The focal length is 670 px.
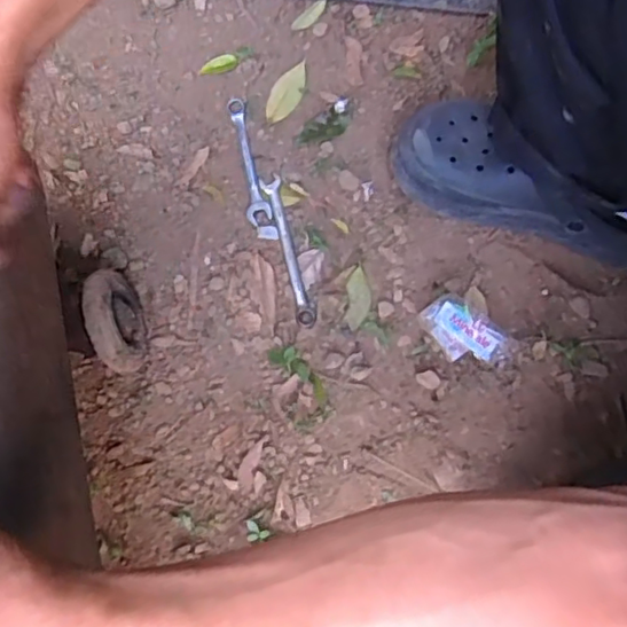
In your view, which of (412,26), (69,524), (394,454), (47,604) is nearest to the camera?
(47,604)

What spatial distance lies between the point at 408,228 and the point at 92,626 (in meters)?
0.484

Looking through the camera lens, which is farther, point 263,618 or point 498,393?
point 498,393

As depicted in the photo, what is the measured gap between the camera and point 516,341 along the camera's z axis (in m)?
0.636

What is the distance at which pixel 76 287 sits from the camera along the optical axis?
674 mm

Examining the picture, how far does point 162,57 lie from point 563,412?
1.823 feet

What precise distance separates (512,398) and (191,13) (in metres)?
0.540

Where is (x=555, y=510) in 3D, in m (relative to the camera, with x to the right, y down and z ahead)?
(0.105, 0.084, 0.307)

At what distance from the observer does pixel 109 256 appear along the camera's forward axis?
677 millimetres

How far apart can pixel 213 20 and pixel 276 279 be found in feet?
1.049

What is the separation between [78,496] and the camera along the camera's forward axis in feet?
1.391

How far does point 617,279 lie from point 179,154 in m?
0.457

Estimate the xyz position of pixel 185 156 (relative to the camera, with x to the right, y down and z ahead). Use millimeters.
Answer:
(-137, -169, 701)

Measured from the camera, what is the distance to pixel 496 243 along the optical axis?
666 millimetres

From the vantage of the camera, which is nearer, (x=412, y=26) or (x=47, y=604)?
(x=47, y=604)

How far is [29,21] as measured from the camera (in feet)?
1.001

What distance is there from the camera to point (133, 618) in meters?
0.285

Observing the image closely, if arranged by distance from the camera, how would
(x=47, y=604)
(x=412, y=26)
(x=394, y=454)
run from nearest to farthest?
1. (x=47, y=604)
2. (x=394, y=454)
3. (x=412, y=26)

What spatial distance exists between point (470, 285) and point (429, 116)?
0.548ft

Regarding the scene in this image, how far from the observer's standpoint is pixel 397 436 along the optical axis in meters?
0.626

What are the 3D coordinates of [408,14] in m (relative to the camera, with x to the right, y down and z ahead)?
(0.107, -0.336, 0.728)

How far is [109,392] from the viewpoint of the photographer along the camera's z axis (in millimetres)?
645

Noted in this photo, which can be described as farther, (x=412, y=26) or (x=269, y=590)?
(x=412, y=26)
